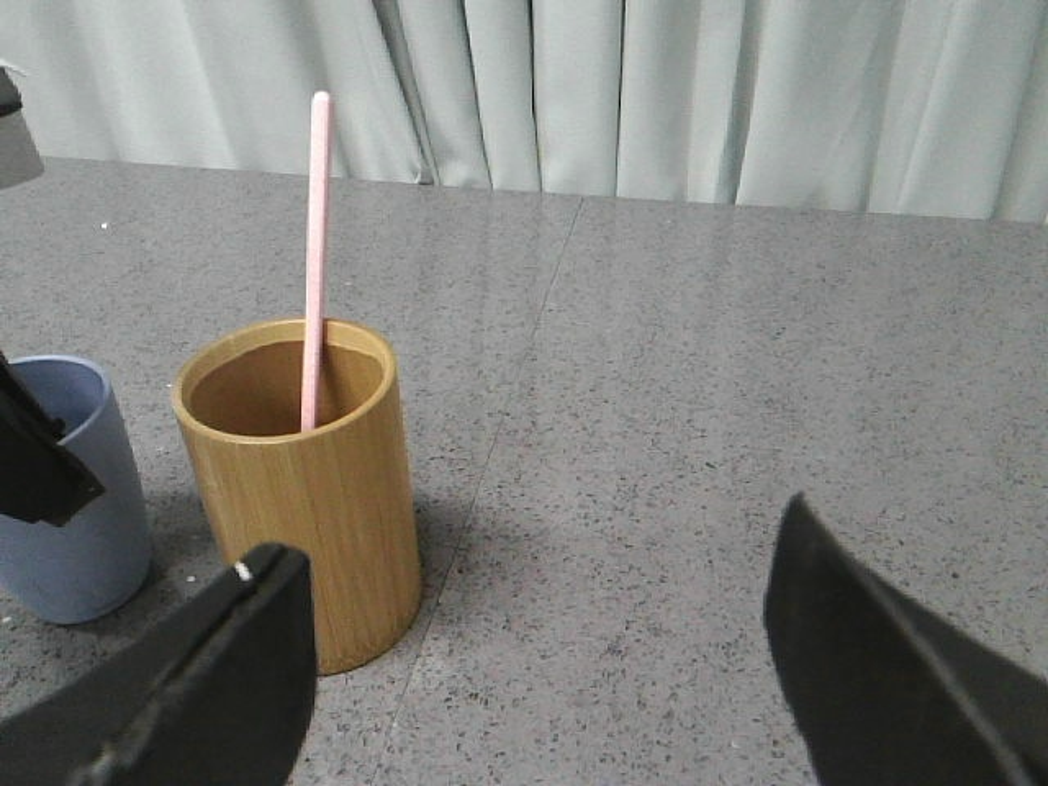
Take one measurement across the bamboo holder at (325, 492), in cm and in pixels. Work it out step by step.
Real span ~ 14.9 cm
Opposite edges: (266, 323), (370, 659)
Span in the image = sqrt((370 - 266)**2 + (659 - 323)**2) = 352 px
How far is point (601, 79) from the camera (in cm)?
69.1
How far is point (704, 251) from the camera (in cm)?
65.9
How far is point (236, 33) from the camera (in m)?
0.737
